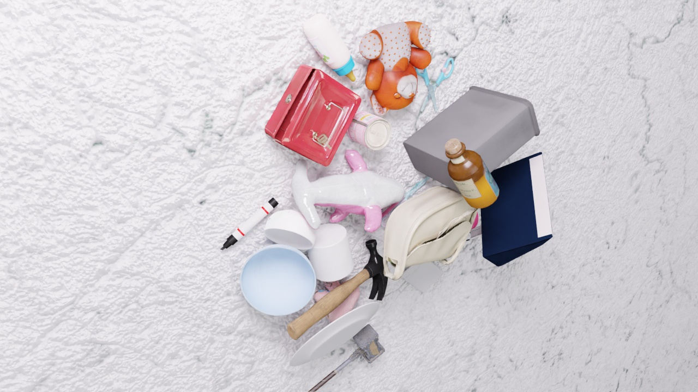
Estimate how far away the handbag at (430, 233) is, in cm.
106.0
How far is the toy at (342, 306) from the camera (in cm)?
115.9
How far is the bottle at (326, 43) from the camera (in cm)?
94.1
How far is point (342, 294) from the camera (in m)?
1.067
